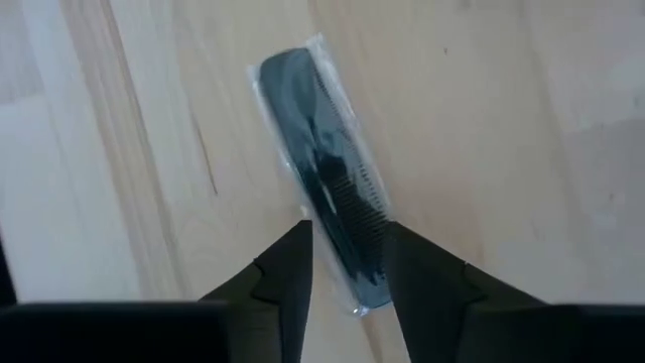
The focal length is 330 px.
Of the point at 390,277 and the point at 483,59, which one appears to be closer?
the point at 390,277

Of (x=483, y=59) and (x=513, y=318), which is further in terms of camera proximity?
(x=483, y=59)

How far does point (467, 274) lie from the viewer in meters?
0.070

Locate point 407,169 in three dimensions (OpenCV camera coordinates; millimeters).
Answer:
(40, -5, 151)

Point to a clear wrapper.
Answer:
(320, 192)

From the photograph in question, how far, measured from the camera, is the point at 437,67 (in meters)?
0.150

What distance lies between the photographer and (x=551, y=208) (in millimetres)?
147

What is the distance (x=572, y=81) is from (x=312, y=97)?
0.117 meters

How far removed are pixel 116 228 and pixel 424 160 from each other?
0.507 feet

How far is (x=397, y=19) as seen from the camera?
151mm

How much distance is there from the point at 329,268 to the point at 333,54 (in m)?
0.100

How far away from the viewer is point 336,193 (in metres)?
0.153

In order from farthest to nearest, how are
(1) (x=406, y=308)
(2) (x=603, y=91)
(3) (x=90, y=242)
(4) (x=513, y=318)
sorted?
(3) (x=90, y=242)
(2) (x=603, y=91)
(1) (x=406, y=308)
(4) (x=513, y=318)

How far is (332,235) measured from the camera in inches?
6.05

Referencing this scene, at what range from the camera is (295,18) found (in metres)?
0.154

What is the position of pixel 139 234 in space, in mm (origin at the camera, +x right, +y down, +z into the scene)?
(-90, 27, 162)

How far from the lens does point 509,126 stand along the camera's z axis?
0.484 ft

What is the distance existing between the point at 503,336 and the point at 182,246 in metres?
0.147
